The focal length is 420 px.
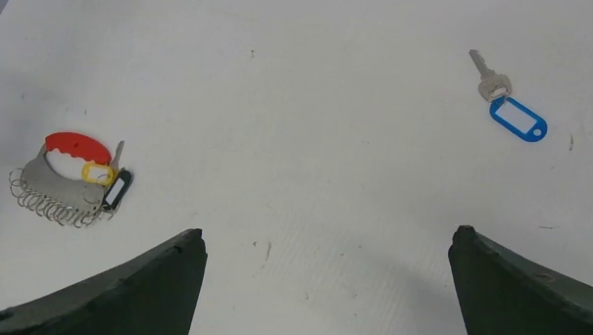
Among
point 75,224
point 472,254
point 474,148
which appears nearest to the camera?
point 472,254

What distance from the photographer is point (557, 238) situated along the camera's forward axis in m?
0.292

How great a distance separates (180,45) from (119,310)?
18.48 inches

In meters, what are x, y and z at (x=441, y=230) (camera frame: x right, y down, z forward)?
(0.116, 0.051, 0.328)

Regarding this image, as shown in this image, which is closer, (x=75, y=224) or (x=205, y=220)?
(x=205, y=220)

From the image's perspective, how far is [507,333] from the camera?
9.6 cm

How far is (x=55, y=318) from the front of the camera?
7.4 cm

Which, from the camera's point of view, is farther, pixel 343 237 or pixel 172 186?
pixel 172 186

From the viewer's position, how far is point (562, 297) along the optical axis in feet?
0.260

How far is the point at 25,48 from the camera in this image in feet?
2.124

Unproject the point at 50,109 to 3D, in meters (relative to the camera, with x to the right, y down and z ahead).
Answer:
(-0.321, -0.076, 0.583)

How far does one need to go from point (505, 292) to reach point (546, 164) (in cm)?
25.8

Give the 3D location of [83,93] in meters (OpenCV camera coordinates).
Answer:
(-0.269, -0.093, 0.564)

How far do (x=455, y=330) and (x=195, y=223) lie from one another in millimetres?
262

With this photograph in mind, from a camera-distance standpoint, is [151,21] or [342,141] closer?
[342,141]

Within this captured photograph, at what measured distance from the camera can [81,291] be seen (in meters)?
0.092

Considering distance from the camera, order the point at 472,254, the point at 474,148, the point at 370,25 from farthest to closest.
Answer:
the point at 370,25 → the point at 474,148 → the point at 472,254

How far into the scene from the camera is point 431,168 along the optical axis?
1.136ft

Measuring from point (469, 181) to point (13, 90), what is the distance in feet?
2.050

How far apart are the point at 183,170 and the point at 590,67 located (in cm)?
38.6

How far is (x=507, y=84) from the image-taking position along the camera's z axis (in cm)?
33.9

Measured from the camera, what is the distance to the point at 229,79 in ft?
1.536

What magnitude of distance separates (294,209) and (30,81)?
0.457 metres
